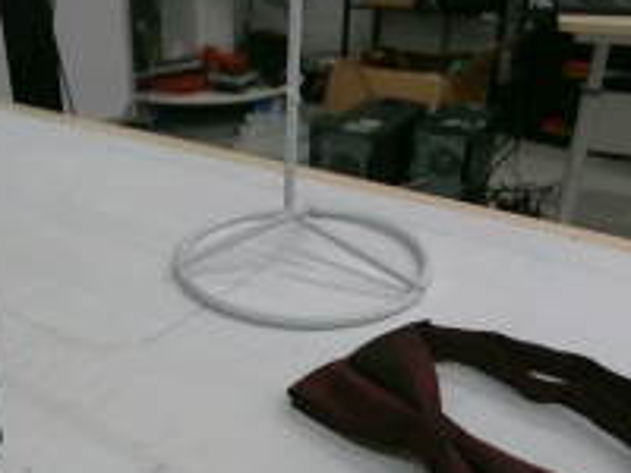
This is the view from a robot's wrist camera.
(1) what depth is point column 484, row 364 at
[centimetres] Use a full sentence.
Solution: From the lens, point column 484, row 364 is about 28 centimeters away.
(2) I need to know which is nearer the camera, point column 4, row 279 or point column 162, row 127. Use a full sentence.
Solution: In the comparison between point column 4, row 279 and point column 162, row 127, the closer to the camera is point column 4, row 279.
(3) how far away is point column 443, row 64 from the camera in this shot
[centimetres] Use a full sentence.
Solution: Along the camera's viewing axis, point column 443, row 64 is 281 centimeters out.
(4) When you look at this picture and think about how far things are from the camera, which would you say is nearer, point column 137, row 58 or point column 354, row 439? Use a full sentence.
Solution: In this photo, of point column 137, row 58 and point column 354, row 439, the one closer to the camera is point column 354, row 439.
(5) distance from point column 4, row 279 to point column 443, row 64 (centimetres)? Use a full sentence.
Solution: The real-world distance between point column 4, row 279 and point column 443, row 64 is approximately 265 centimeters.
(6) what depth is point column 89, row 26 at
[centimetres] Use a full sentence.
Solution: From where the picture was taken, point column 89, row 26 is about 256 centimeters away.
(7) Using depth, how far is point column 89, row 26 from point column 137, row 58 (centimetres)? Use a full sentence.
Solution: From point column 89, row 26 to point column 137, row 58 it is 50 centimeters.
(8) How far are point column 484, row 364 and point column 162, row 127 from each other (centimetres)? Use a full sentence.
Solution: As the crow flies, point column 484, row 364 to point column 162, row 127 is 277 centimeters.
